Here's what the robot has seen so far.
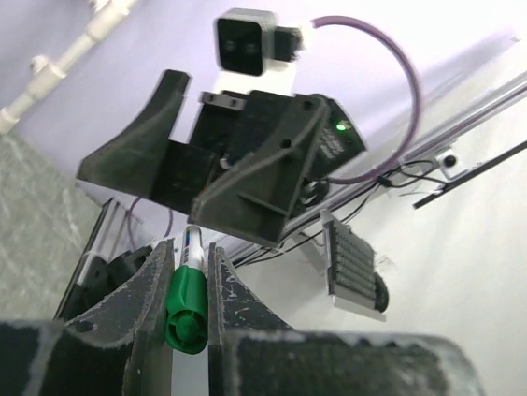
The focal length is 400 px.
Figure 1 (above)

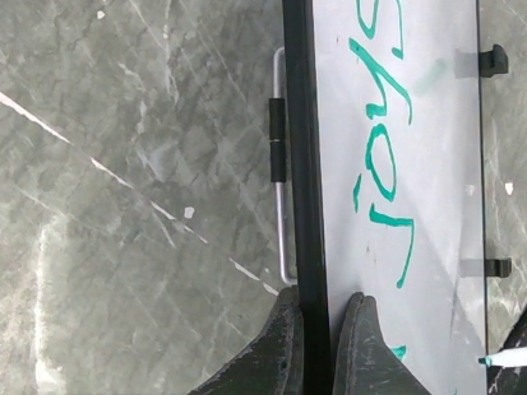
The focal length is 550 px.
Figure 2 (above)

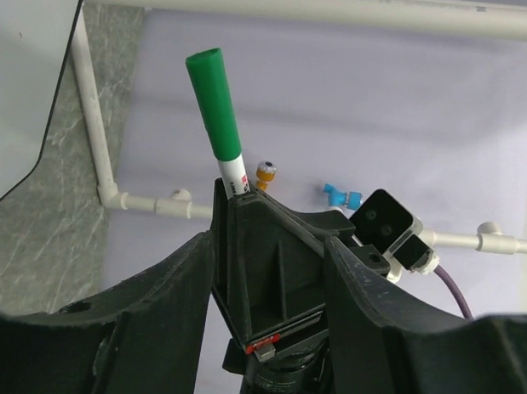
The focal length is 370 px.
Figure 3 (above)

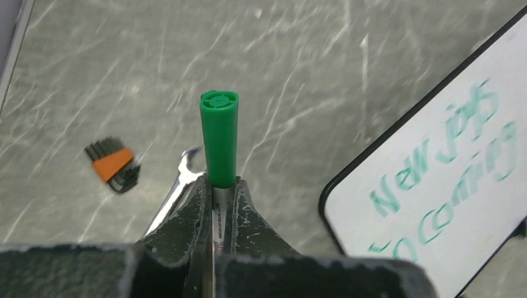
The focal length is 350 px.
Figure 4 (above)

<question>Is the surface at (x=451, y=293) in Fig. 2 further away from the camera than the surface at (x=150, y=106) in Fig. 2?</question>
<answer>No.</answer>
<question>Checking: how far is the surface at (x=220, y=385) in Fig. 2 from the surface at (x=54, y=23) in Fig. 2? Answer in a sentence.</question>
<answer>Measured point to point, the surface at (x=220, y=385) in Fig. 2 and the surface at (x=54, y=23) in Fig. 2 are 29 centimeters apart.</answer>
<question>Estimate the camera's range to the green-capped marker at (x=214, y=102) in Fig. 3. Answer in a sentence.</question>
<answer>The green-capped marker at (x=214, y=102) in Fig. 3 is at a depth of 12 centimeters.</answer>
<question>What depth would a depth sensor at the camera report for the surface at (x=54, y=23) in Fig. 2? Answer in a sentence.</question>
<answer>Along the camera's viewing axis, the surface at (x=54, y=23) in Fig. 2 is 33 centimeters out.</answer>
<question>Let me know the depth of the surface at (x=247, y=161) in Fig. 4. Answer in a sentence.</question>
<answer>The surface at (x=247, y=161) in Fig. 4 is at a depth of 49 centimeters.</answer>
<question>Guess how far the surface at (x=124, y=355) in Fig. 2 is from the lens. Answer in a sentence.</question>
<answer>The depth of the surface at (x=124, y=355) in Fig. 2 is 34 centimeters.</answer>
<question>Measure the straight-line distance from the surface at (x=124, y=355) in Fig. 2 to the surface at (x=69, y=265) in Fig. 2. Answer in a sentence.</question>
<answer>The segment joining the surface at (x=124, y=355) in Fig. 2 and the surface at (x=69, y=265) in Fig. 2 has a length of 6 centimeters.</answer>
